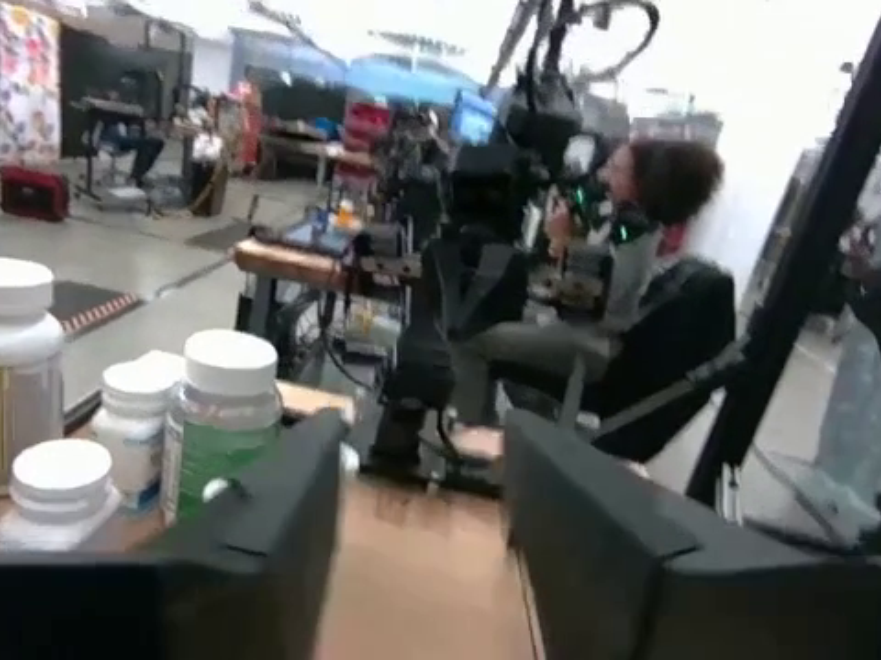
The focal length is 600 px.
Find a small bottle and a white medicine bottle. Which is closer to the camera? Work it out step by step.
Small bottle: pixel (66, 497), depth ≈ 24.8 cm
White medicine bottle: pixel (127, 424), depth ≈ 33.4 cm
Depths: 24.8 < 33.4
Closer: small bottle
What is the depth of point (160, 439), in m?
0.345
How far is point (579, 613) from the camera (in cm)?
7.5
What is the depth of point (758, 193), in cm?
469.8
